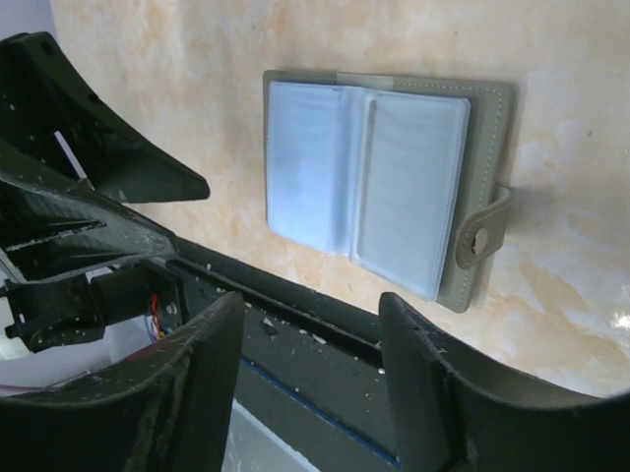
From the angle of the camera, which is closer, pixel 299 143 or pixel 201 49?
pixel 299 143

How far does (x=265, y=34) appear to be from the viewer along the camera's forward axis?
27.7 centimetres

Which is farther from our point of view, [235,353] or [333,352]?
[333,352]

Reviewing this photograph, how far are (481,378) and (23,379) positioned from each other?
884 millimetres

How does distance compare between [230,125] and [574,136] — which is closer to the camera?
[574,136]

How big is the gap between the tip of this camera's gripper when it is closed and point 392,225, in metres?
0.080

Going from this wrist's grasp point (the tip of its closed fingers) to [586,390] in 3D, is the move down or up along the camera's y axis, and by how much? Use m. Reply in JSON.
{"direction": "down", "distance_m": 0.043}

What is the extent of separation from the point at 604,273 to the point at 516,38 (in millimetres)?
97

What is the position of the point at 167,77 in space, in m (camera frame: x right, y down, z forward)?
(-0.136, -0.147, 0.395)

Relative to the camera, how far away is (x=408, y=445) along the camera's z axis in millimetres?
98

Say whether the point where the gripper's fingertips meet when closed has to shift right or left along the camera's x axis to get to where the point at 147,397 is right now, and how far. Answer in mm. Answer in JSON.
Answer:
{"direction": "left", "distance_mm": 24}

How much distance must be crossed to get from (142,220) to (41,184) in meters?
0.044

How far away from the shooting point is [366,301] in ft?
0.851

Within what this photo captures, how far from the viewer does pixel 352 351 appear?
0.926 feet

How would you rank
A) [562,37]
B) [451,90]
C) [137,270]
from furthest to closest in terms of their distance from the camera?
[137,270] → [451,90] → [562,37]

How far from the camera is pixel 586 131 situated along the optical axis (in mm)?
153

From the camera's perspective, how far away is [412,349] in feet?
0.307

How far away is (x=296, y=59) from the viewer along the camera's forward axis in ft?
0.852

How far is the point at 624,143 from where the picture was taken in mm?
145

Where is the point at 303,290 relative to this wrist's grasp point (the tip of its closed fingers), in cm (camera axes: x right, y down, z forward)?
(-0.7, 1.9, 16.6)

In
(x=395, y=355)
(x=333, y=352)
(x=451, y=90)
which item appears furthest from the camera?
(x=333, y=352)

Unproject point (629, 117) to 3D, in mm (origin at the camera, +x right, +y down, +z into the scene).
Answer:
(107, -40, 142)

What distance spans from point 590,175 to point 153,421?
6.42 inches

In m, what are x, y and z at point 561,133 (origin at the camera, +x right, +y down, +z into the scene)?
(0.093, -0.039, 0.159)

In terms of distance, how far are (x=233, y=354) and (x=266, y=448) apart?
0.320 meters

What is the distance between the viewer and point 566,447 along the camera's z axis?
0.139 feet

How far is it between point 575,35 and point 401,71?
0.077m
